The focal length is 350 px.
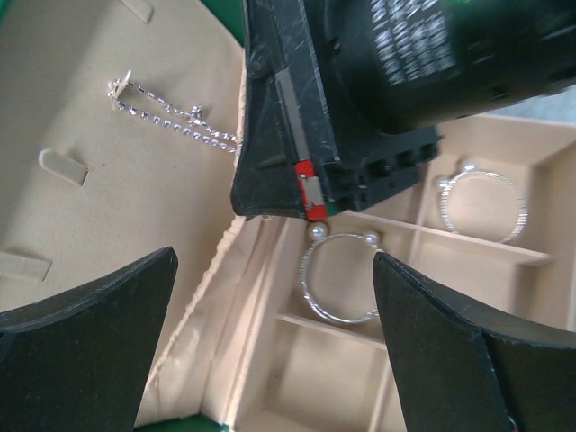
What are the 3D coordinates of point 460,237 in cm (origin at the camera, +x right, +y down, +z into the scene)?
(12.0, 1.3, 24.3)

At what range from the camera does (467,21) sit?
78mm

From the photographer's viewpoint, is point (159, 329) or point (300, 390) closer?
point (159, 329)

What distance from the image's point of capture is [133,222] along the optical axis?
16.3 centimetres

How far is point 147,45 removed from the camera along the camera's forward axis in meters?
0.158

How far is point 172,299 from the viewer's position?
7.34 inches

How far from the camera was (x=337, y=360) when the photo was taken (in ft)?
0.843

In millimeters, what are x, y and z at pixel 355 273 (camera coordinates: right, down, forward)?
(51, 41, 265)

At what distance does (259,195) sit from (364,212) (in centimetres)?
13.4

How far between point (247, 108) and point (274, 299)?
138mm

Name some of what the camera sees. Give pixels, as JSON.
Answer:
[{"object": "silver hoop", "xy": [341, 317]}]

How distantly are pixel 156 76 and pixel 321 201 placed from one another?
0.359ft

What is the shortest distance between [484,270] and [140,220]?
0.745ft

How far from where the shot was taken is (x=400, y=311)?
0.114m

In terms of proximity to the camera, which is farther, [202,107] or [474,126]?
[474,126]

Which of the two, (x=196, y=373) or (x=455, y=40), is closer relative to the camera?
(x=455, y=40)

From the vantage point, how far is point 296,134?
0.365ft

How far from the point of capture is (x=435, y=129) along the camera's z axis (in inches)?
5.69
